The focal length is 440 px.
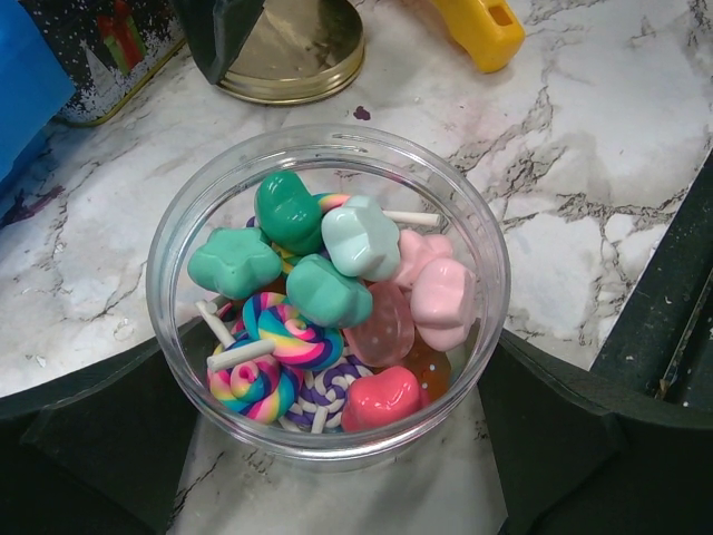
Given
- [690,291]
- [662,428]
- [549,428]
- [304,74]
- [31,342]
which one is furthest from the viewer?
[304,74]

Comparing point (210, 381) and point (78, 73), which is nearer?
point (210, 381)

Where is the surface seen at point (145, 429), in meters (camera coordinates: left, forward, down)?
(0.051, 0.103, 0.037)

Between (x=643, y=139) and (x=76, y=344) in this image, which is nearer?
(x=76, y=344)

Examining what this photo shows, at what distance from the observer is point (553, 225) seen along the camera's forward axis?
0.597ft

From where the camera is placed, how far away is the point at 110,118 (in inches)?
7.81

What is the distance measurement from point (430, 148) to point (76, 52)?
0.493 ft

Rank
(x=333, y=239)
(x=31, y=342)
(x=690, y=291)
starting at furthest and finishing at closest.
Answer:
(x=690, y=291) > (x=31, y=342) > (x=333, y=239)

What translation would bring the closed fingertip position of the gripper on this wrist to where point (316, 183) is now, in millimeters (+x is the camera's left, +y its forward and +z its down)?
(12, 36, -57)

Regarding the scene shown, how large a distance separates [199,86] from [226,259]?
13.9 centimetres

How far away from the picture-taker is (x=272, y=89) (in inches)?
7.80

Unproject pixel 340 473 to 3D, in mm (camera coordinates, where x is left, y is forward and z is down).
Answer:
(6, 135, 62)

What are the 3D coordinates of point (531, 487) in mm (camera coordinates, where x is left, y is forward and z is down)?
(-39, 98, 48)

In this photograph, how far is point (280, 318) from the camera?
11.1cm

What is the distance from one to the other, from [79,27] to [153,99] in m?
0.041

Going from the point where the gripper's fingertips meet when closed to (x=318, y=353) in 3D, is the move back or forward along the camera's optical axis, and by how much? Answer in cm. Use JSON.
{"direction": "back", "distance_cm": 4.0}

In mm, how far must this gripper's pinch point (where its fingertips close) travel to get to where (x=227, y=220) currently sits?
64

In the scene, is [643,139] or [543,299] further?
[643,139]

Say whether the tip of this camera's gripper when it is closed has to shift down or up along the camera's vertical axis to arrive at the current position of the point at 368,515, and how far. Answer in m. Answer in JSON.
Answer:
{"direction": "down", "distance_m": 0.054}

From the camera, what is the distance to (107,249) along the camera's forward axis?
0.167 meters

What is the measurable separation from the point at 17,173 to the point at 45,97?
1.59 inches

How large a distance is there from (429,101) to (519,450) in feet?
0.545

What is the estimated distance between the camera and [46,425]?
0.070 metres

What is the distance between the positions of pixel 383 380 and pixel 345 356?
0.017m

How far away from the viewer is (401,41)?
0.764ft

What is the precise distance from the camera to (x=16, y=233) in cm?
16.9

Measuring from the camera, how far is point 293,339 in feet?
0.359
